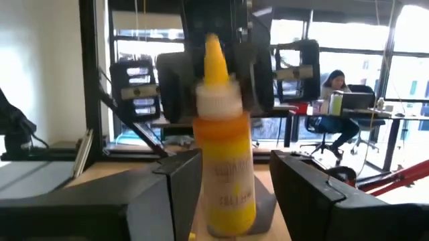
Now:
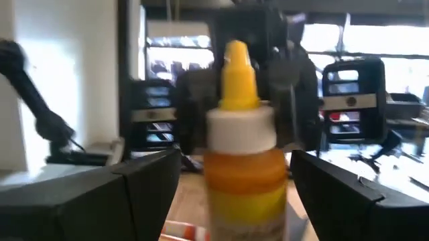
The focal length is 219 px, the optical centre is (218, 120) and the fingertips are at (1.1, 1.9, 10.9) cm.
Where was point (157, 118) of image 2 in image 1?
[142, 94]
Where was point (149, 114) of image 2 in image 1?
[135, 91]
